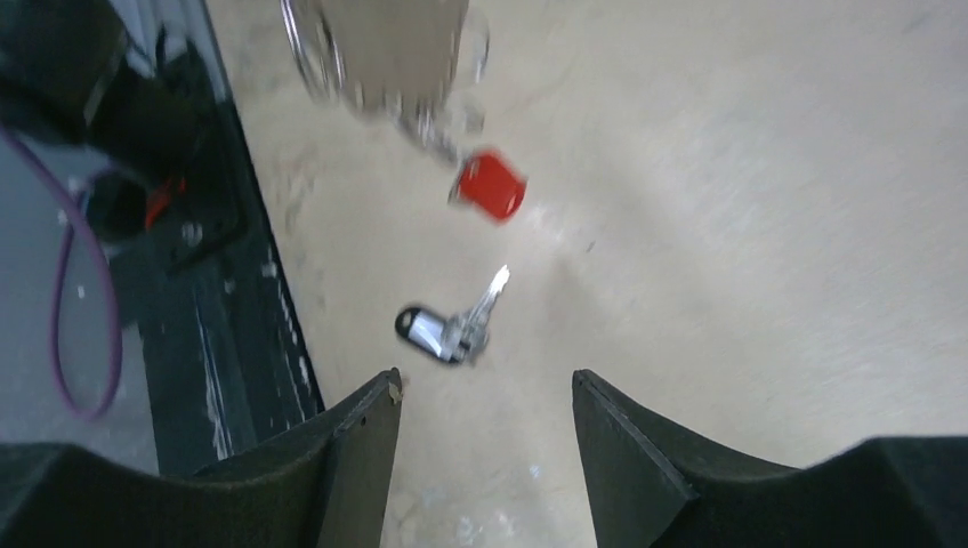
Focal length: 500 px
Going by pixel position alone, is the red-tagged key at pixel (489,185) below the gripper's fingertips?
No.

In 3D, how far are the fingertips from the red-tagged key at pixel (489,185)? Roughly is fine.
That's about 6 inches.

